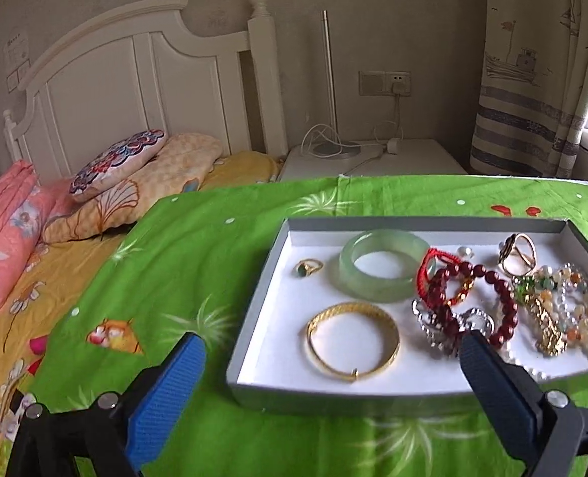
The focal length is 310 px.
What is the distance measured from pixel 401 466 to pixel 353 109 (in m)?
1.02

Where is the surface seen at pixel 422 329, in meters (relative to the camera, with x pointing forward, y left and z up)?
(0.177, -0.080, -0.057)

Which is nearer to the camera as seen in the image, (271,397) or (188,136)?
(271,397)

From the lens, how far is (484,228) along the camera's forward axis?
0.25 m

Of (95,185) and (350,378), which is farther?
(95,185)

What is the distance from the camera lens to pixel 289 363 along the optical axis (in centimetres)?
18.6

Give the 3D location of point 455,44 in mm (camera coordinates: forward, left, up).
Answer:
(776, -507, 655)

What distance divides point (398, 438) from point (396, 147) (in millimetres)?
858

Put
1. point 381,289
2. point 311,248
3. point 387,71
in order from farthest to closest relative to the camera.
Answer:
point 387,71, point 311,248, point 381,289

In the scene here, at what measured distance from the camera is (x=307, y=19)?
814 millimetres

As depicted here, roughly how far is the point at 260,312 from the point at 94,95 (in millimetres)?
1268

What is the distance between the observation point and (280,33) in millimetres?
850

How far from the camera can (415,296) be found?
20.7 cm

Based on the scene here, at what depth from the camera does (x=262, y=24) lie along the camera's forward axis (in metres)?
0.79

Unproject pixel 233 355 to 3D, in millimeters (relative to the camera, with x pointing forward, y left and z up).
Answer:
(165, 35, -65)

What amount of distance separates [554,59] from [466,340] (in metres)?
0.80

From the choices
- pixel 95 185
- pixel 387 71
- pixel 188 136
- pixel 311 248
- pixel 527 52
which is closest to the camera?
pixel 311 248

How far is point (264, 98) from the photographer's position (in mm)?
935

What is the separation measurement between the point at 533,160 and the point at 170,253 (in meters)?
0.83

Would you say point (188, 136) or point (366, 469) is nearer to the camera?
point (366, 469)

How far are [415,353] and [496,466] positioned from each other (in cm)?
9.2

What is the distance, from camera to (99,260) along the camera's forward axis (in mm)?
666

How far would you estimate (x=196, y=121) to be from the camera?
3.318 ft
